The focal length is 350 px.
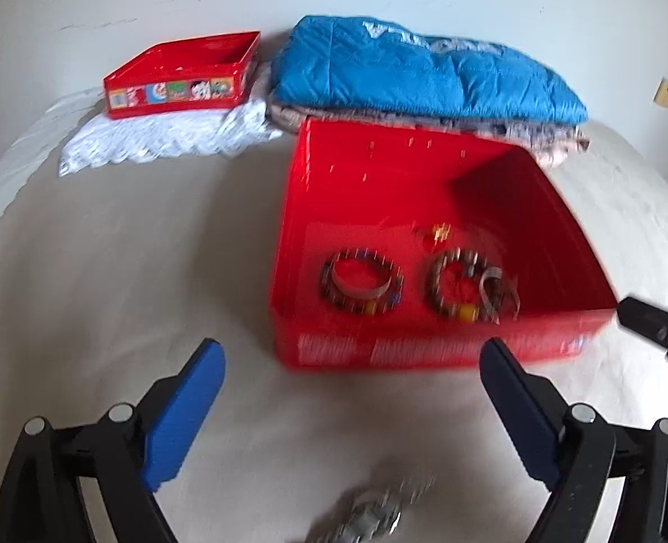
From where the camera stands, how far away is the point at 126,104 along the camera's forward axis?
404 millimetres

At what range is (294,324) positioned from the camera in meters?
0.18

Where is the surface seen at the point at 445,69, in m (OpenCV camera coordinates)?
(0.147, -0.267, 0.386)

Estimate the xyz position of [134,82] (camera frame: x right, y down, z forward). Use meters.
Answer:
(-0.294, -0.267, 0.383)

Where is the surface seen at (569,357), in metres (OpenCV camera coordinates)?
(0.195, 0.076, 0.234)

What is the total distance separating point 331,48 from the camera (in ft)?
1.28

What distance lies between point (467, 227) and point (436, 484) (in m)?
0.25

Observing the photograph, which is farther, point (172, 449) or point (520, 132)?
point (520, 132)

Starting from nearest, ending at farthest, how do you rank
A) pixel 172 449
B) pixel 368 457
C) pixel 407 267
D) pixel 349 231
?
1. pixel 172 449
2. pixel 368 457
3. pixel 407 267
4. pixel 349 231

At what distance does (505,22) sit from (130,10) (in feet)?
2.57

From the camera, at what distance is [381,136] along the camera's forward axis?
333 mm

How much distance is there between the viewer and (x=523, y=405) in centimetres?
7.7

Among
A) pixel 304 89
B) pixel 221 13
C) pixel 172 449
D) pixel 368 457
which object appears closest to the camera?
pixel 172 449

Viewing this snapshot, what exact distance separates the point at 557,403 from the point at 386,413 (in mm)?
154

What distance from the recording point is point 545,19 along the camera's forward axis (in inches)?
19.30

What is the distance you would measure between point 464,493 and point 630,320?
14.3cm

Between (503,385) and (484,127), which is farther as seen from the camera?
(484,127)

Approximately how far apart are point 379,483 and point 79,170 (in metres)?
0.50

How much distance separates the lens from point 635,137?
2.245 feet

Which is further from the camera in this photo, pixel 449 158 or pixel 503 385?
pixel 449 158

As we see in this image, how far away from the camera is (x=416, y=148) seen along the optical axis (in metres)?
0.34

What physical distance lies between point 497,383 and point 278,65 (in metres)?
0.44

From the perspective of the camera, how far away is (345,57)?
15.05 inches
